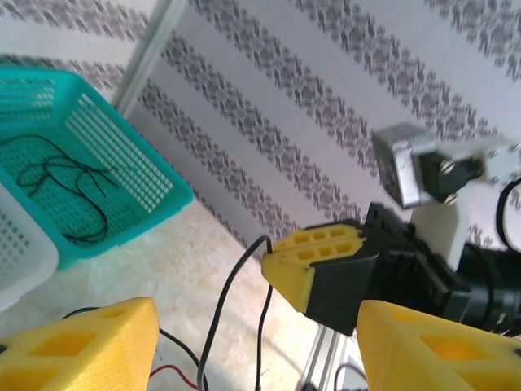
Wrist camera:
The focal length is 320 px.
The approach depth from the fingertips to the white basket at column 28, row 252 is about 8.6in.
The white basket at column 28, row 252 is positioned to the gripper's left.
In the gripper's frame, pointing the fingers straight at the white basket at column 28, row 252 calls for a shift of 10.0in left and 5.4in down.
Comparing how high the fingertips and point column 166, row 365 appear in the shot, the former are higher.
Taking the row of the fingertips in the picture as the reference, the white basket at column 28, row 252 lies above it.
